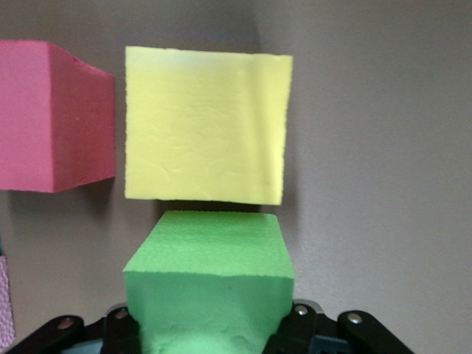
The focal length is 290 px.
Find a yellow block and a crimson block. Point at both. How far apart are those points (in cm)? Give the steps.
Yellow block: pixel (205, 125), depth ≈ 10.8 cm
Crimson block: pixel (51, 113), depth ≈ 10.9 cm
Offset across the image ≈ 5.9 cm
Depth offset = 10.9 - 10.8 = 0.1 cm
Distance = √(offset across the image² + depth offset²) = √(5.9² + 0.1²) = 5.9 cm
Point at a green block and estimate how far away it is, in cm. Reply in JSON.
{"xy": [210, 283], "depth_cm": 9.6}
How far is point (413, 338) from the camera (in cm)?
18.6
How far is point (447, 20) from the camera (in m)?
0.158
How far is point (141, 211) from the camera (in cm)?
17.6
